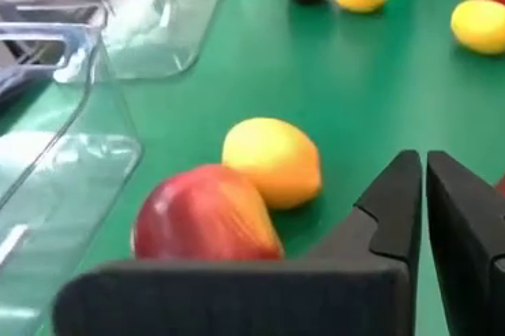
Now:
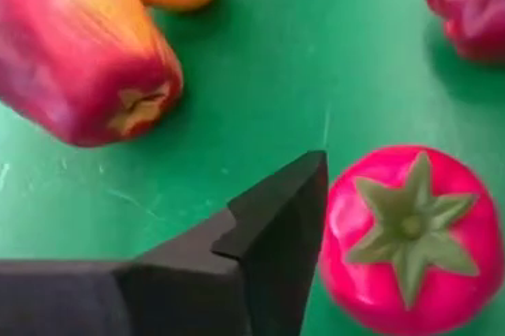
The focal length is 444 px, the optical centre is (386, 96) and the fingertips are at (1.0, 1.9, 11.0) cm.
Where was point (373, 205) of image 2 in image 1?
out of view
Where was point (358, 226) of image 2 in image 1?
out of view
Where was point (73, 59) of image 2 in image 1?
[220, 248]
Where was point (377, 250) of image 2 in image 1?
out of view
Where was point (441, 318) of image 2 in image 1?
out of view
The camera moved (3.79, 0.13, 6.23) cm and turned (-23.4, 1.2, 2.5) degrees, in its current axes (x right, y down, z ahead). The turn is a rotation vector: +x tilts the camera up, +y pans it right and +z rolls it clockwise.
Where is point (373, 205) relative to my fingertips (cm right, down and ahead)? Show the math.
In image 1: out of view, so can't triangulate
Depth ≈ 13.8 cm
Right of the camera = (x − centre x) × depth / focal length = (373 − 386) × 13.8 / 444 = -0.4 cm
Down from the camera = (y − centre y) × depth / focal length = (205 − 96) × 13.8 / 444 = 3.4 cm
From the fingertips = (right, down, depth) − fingertips = (-0.4, 3.4, 13.8) − (1.0, 1.9, 11.0) = (-1.4, 1.5, 2.8) cm
Would the fingertips close on that exact spot? no
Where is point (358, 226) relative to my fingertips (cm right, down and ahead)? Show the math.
In image 1: out of view, so can't triangulate
Depth ≈ 14.0 cm
Right of the camera = (x − centre x) × depth / focal length = (358 − 386) × 14.0 / 444 = -0.9 cm
Down from the camera = (y − centre y) × depth / focal length = (226 − 96) × 14.0 / 444 = 4.1 cm
From the fingertips = (right, down, depth) − fingertips = (-0.9, 4.1, 14.0) − (1.0, 1.9, 11.0) = (-1.9, 2.2, 3.0) cm
Would the fingertips close on that exact spot? no
